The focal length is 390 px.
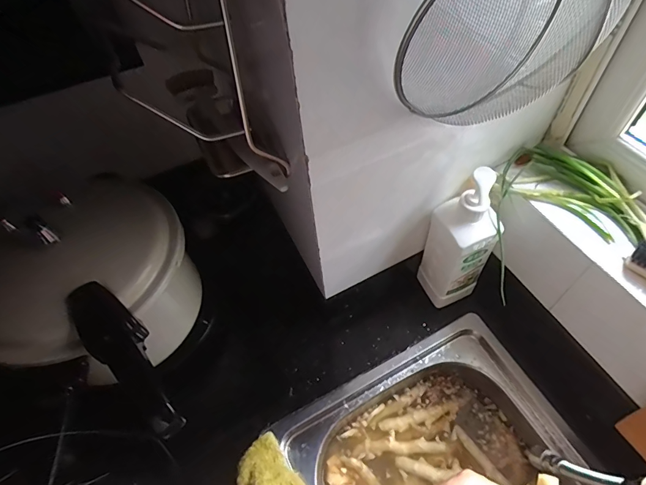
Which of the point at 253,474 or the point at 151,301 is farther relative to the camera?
the point at 253,474

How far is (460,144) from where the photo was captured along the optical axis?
0.505m

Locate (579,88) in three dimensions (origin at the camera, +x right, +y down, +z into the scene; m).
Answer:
(0.338, -0.202, 0.497)

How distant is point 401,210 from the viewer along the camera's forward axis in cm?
54.9

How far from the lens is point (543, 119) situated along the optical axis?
21.43 inches

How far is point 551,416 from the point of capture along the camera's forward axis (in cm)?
60.2

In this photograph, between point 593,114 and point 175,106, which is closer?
point 593,114

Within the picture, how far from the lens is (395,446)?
2.118ft

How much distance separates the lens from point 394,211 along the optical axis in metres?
0.543

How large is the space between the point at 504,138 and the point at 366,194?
0.224 m

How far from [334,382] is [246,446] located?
0.162 metres

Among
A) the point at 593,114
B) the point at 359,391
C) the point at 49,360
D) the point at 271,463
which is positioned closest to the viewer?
the point at 49,360

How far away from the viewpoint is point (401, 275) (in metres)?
0.706

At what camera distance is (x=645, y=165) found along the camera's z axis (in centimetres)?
48.8

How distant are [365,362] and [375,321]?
7.1 cm

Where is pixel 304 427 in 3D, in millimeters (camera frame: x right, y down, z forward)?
(-27, 289, 609)

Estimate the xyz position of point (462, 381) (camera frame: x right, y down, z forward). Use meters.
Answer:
(0.252, 0.249, 0.688)

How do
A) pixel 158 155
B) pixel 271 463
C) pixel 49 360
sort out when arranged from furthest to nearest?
pixel 158 155 > pixel 271 463 > pixel 49 360

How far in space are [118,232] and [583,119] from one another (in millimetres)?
693

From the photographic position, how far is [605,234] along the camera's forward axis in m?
0.483

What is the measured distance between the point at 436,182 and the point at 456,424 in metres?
0.416

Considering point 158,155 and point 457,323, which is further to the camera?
point 158,155

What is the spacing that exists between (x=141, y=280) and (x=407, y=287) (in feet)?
1.420
